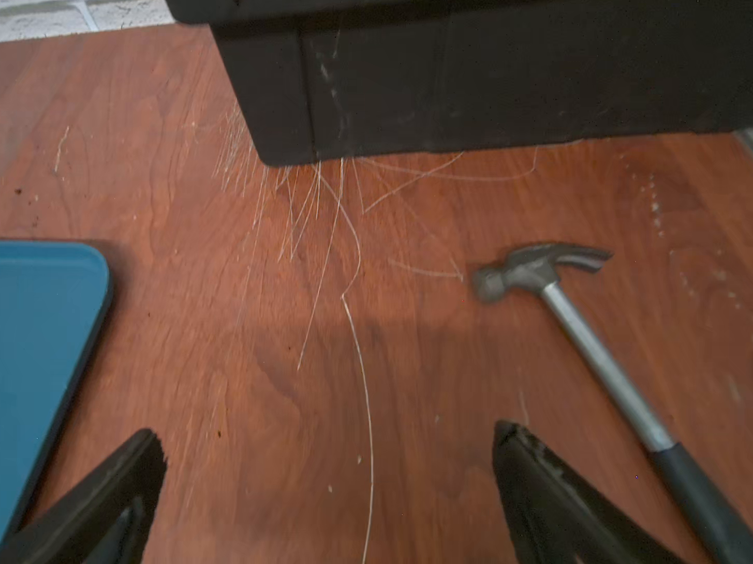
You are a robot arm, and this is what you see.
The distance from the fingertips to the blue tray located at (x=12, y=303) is 220 mm.
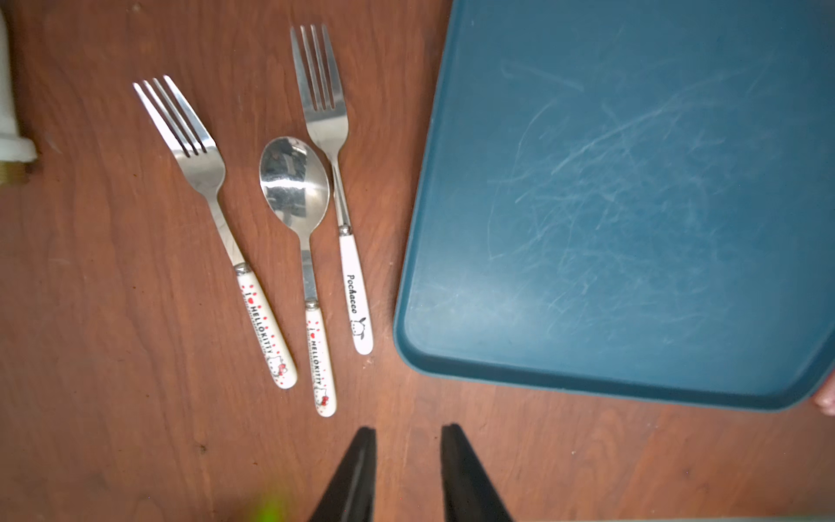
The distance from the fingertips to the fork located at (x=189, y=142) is 176 mm.
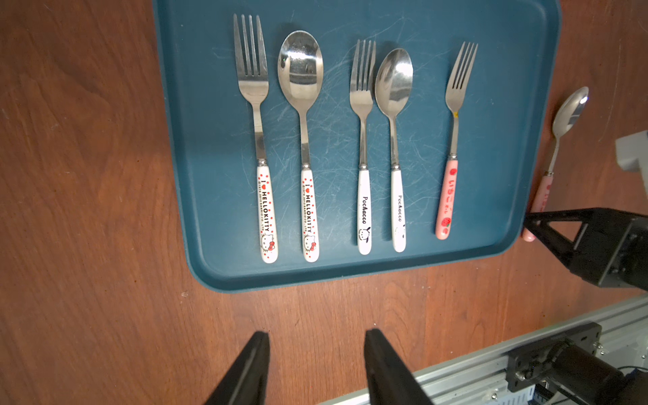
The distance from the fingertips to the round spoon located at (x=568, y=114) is 372 mm.
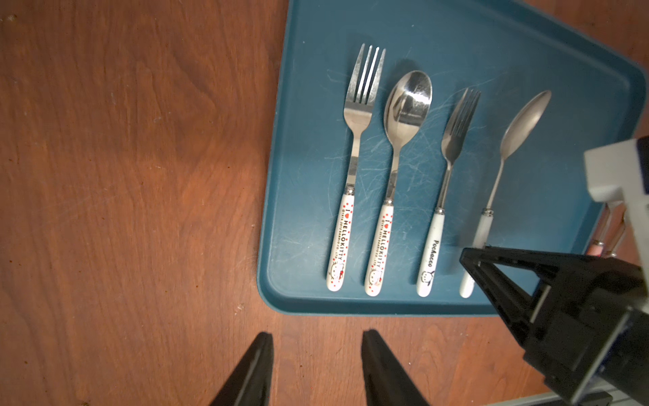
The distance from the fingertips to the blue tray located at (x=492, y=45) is 248 mm.
